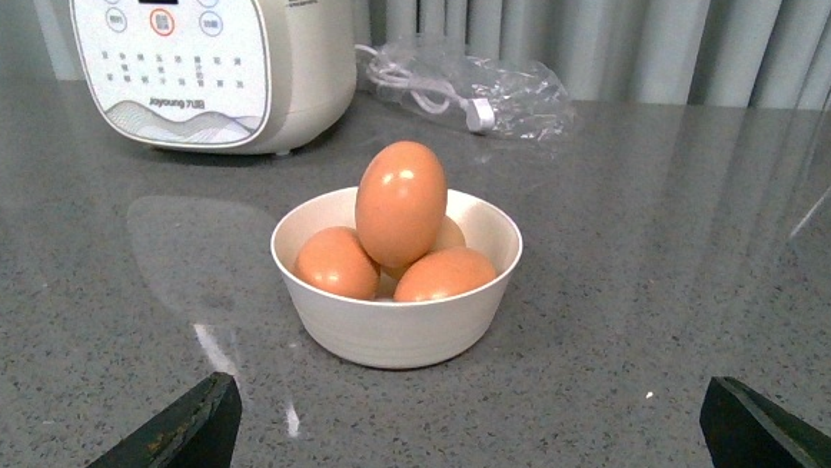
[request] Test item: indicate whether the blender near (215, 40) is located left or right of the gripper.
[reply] left
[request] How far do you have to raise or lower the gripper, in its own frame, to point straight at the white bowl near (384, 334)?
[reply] 7.4 centimeters down
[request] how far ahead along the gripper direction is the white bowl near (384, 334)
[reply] 11.5 centimeters
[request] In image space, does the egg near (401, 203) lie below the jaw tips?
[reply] no
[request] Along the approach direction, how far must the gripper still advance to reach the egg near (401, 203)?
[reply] 15.8 centimeters
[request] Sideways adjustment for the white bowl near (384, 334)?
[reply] 2.1 centimeters left
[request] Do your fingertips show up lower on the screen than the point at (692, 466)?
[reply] no
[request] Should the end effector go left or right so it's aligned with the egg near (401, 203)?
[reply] left
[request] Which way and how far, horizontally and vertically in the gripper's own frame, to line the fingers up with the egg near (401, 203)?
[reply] 1.5 centimeters left, 3.5 centimeters down
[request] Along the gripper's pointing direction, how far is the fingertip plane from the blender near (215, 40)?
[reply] 35.4 centimeters
